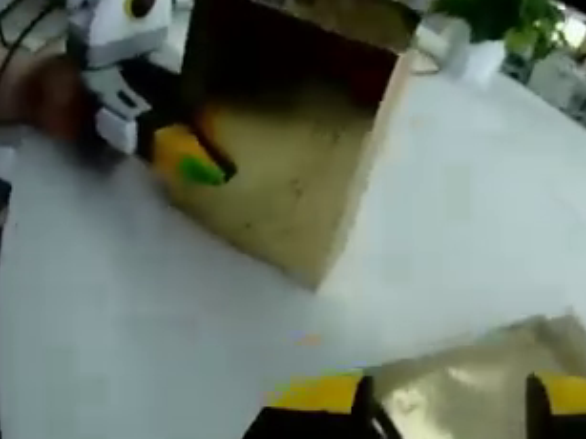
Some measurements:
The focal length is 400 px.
Input: Report the depth value at the point at (567, 405). Give it in cm.
Output: From the lens, the point at (567, 405) is about 7.2cm away.
Input: What's the 3D distance the masks at (493, 432) to the table at (126, 308), in cm?
Output: The direct distance between the masks at (493, 432) and the table at (126, 308) works out to 19.7cm.
Input: Is the table at (126, 308) or is the masks at (493, 432) the farther one from the camera?
Output: Ranking the table at (126, 308) and the masks at (493, 432) by depth, the farther comes out as the table.
Input: Camera distance of the box at (289, 146), in cm?
Output: The depth of the box at (289, 146) is 21.3cm.
